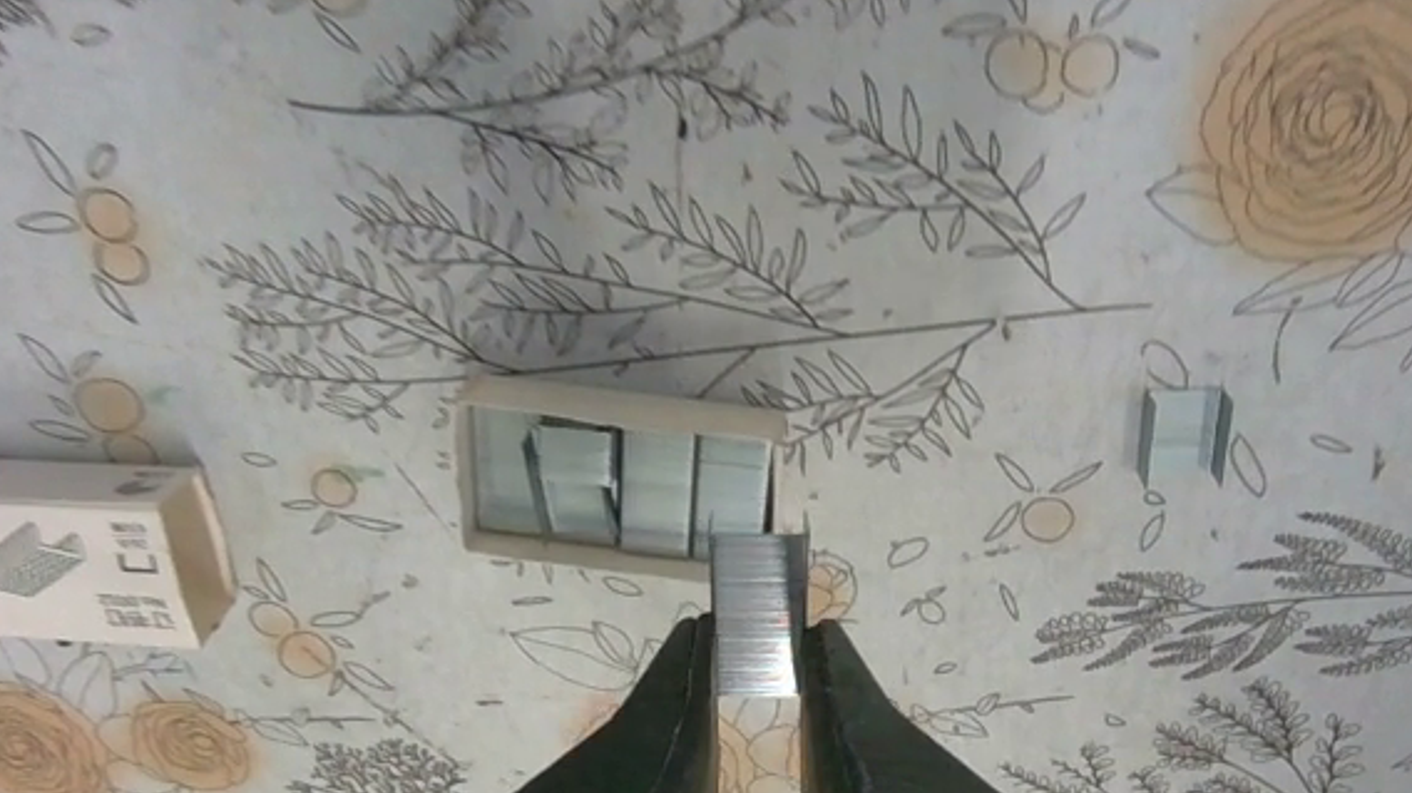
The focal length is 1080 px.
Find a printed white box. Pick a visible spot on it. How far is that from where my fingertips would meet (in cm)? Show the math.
Where the fingertips would meet: at (762, 644), depth ≈ 14.9 cm
Printed white box: at (58, 550), depth ≈ 19.4 cm
Ahead = object depth − fingertip depth = 19.4 − 14.9 = 4.5 cm
Right of the fingertips ≈ -12.9 cm
Down from the fingertips ≈ -1.1 cm
Straight-line distance = √(ahead² + right² + down²) = √(4.5² + (-12.9)² + (-1.1)²) = 13.7 cm
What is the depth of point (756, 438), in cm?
18.1
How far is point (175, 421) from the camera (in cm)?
19.8
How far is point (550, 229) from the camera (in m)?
0.17
